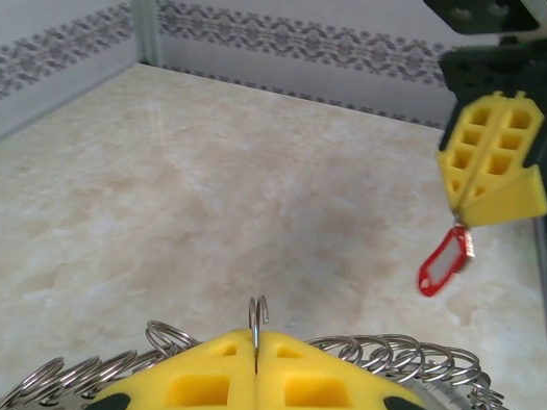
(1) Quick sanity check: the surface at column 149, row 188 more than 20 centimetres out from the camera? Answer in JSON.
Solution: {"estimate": true}
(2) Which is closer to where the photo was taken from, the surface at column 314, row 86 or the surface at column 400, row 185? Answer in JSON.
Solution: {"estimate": "surface at column 400, row 185"}
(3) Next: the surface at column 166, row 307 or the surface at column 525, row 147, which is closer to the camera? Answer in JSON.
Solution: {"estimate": "surface at column 525, row 147"}
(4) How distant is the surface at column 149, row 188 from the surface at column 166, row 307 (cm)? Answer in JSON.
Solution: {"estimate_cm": 18.4}
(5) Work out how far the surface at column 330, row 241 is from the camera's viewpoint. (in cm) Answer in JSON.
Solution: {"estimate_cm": 45.6}
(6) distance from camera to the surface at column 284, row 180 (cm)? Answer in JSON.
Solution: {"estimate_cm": 53.8}
